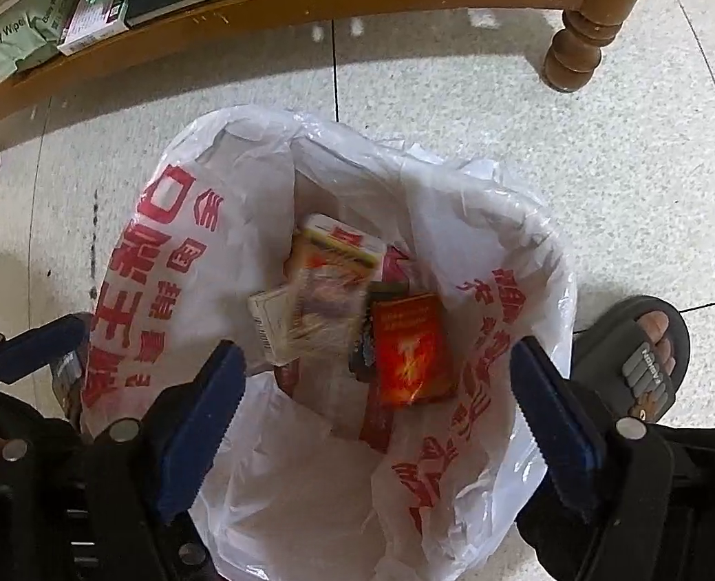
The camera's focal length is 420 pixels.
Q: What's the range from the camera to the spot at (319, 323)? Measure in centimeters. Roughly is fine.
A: I'd estimate 36 centimeters.
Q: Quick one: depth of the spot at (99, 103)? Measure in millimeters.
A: Close to 491 millimeters.
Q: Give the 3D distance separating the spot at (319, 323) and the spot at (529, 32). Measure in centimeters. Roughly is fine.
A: The distance is about 40 centimeters.
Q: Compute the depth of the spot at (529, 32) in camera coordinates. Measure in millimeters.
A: The camera is 393 millimeters from the spot at (529, 32).
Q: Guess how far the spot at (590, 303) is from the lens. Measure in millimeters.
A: About 376 millimeters from the camera.
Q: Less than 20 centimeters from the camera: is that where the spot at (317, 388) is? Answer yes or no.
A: No
